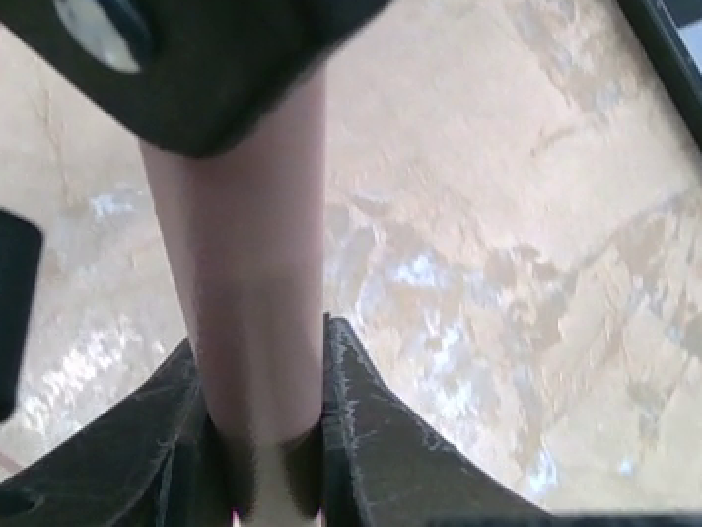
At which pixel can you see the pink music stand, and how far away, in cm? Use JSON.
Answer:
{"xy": [255, 229], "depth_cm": 7.4}

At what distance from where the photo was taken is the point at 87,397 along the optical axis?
30.1 cm

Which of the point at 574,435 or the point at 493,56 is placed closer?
the point at 574,435

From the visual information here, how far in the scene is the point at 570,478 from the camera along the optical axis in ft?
1.253

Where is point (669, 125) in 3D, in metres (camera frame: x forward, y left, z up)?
(0.469, -0.176, 0.077)

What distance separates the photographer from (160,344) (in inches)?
12.50

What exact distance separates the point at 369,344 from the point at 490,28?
0.598ft

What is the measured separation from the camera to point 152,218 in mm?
328

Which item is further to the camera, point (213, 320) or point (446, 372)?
point (446, 372)

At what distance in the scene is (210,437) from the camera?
0.328 feet

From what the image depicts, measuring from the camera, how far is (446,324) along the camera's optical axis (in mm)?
374

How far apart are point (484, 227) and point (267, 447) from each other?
0.303 m

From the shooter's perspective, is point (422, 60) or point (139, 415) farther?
point (422, 60)

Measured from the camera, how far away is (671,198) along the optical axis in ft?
1.494

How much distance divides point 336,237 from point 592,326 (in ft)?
0.447

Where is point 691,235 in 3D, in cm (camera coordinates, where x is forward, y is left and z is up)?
(45.4, -18.0, 1.5)

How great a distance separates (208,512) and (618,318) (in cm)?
35.3

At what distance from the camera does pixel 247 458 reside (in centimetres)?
10.6
